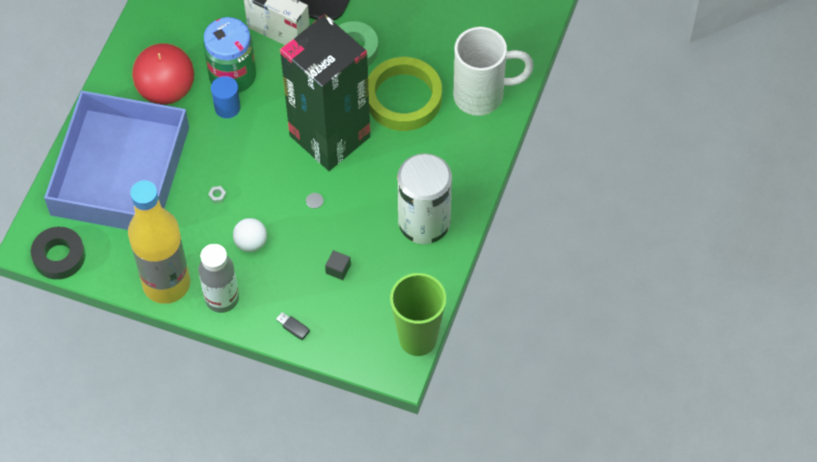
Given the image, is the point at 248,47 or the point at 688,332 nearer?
the point at 248,47

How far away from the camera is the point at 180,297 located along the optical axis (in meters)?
2.410

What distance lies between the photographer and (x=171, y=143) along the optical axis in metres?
2.515

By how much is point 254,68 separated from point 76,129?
0.245m

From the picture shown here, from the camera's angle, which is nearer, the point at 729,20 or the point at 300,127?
the point at 300,127

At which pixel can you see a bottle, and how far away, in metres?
(218, 279), 2.328 metres

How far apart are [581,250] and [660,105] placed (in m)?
0.336

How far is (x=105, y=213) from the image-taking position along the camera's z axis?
2.429m

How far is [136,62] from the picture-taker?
8.224 feet

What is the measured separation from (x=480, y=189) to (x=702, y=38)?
122.5 centimetres

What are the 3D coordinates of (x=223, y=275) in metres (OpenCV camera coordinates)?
(-0.223, 0.054, 2.327)

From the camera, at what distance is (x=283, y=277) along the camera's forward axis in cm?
242.5

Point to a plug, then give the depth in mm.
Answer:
(293, 326), 2383 mm

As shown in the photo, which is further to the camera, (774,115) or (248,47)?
(774,115)

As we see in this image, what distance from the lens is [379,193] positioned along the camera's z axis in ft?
8.143

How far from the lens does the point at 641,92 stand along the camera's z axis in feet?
11.566

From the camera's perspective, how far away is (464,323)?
330.6 centimetres

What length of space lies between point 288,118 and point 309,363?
328 mm

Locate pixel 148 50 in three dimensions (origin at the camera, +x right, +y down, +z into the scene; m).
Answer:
(-0.336, -0.234, 2.505)
